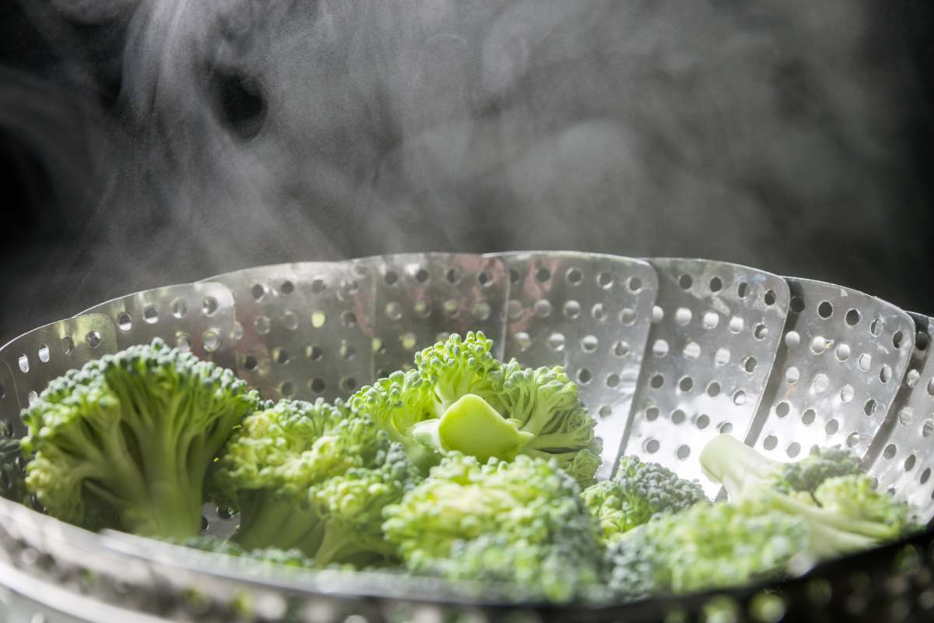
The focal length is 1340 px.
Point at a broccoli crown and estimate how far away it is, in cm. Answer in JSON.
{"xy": [131, 440], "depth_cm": 30.5}
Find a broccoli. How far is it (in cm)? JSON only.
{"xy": [485, 408], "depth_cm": 33.4}
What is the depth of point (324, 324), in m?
0.391
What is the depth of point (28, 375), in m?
0.335
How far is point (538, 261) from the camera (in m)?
0.405
